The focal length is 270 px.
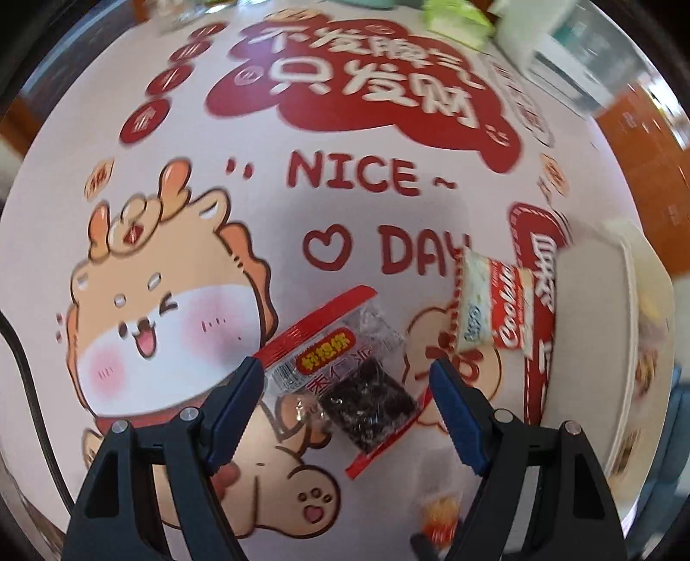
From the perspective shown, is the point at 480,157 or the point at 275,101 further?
the point at 480,157

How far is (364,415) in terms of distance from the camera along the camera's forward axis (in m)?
0.123

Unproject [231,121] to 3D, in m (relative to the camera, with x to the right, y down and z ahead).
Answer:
(-0.086, -0.132, 0.161)

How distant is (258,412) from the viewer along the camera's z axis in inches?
5.25

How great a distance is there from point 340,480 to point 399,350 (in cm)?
9.0

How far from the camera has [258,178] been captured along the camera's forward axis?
0.156 meters

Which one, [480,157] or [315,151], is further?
[480,157]

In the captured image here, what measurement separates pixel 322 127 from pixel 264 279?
0.398 ft

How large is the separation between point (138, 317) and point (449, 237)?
0.212 m

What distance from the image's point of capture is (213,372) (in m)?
0.133

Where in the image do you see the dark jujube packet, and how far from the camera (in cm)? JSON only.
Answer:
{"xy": [345, 380], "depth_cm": 13.0}

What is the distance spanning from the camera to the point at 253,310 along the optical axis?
14.3cm

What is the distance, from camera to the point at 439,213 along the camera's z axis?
0.563ft

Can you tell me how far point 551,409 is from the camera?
0.148m

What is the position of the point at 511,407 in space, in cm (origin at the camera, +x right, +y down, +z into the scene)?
(12.6, 8.7, 15.7)

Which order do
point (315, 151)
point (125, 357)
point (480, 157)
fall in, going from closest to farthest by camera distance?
point (125, 357) < point (315, 151) < point (480, 157)

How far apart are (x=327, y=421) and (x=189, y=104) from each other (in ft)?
0.888

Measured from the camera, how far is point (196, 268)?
14.1 cm
